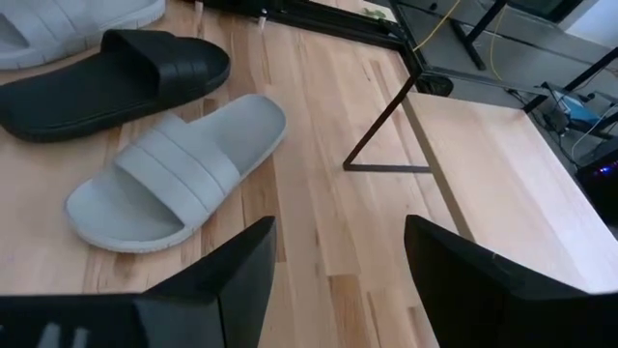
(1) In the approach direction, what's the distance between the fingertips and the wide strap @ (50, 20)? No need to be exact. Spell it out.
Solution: Twenty-eight centimetres.
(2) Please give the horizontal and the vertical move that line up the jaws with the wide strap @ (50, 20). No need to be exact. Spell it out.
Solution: Thirty centimetres to the left and nine centimetres up.
